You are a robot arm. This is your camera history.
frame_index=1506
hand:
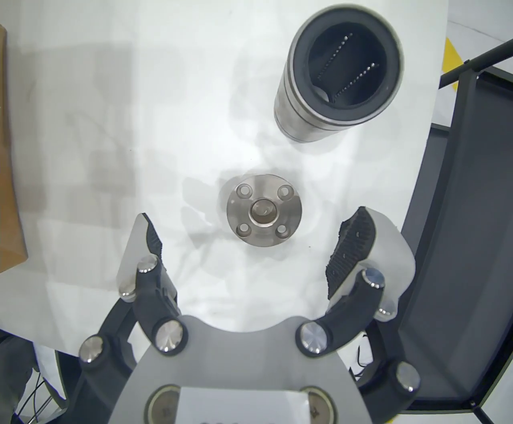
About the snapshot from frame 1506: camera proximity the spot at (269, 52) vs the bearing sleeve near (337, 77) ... The bearing sleeve near (337, 77)
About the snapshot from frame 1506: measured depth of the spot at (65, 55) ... 14.6 cm
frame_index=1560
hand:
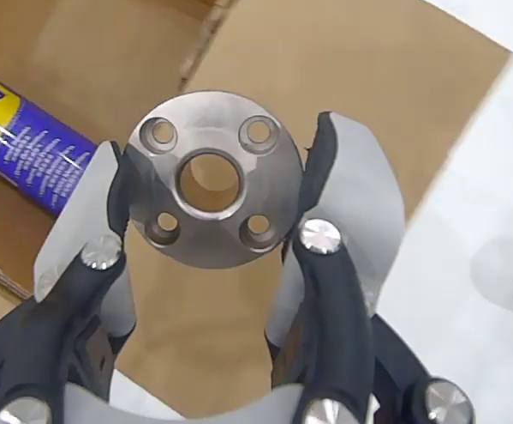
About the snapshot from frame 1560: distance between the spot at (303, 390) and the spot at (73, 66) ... 36.4 cm
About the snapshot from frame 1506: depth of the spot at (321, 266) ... 17.1 cm
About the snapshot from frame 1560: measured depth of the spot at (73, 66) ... 34.4 cm
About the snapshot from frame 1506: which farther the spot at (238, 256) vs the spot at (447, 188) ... The spot at (447, 188)
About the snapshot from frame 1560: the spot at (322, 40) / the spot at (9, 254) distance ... 21.1 cm
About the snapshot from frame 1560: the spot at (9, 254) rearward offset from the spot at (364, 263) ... 13.7 cm
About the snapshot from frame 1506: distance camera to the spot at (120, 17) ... 13.8 cm
